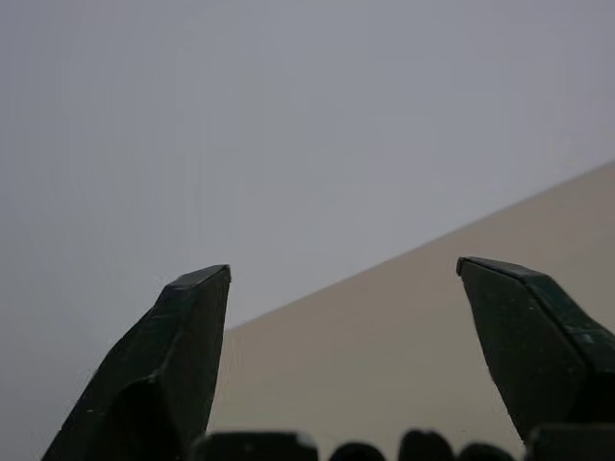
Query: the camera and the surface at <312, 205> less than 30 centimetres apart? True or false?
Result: false
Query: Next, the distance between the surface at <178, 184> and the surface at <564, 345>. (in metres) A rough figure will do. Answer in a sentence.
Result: The actual distance between the surface at <178, 184> and the surface at <564, 345> is close to 0.58 metres.
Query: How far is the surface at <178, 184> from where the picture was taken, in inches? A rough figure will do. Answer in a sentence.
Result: The estimated depth of the surface at <178, 184> from the camera is 23 inches.
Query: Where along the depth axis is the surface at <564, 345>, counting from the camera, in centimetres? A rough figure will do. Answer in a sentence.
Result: The distance from the camera to the surface at <564, 345> is 6 centimetres.
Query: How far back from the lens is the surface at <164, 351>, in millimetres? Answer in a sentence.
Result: From the viewpoint of this photo, the surface at <164, 351> is 62 millimetres away.
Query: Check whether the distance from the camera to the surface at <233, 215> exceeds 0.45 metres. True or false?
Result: true
